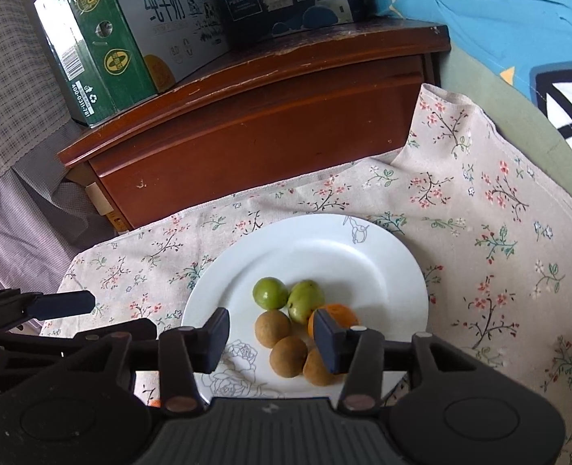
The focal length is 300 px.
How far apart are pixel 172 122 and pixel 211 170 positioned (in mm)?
80

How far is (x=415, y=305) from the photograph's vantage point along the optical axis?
20.4cm

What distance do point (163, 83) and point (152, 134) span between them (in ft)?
0.21

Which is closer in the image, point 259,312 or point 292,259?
point 259,312

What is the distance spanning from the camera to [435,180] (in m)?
0.31

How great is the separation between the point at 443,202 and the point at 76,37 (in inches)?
17.25

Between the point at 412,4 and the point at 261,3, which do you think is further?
the point at 261,3

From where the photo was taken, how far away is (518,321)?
174 millimetres

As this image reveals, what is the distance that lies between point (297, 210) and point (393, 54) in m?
0.20

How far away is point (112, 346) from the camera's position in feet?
0.24

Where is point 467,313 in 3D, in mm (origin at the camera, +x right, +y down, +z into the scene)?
(142, 61, 197)

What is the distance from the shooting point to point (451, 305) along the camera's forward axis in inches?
8.15

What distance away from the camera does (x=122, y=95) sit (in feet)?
0.90

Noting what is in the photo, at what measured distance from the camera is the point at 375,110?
31.4 cm

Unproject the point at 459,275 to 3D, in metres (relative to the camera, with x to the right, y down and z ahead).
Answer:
(0.147, 0.035, 0.223)

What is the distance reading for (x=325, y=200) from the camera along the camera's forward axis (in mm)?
342

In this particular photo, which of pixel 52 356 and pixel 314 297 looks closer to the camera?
pixel 52 356

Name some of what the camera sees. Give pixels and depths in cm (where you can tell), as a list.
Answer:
- white plate (354, 255): 26.4 cm
- dark wooden cabinet (273, 133): 33.2 cm
- orange fruit (338, 311)
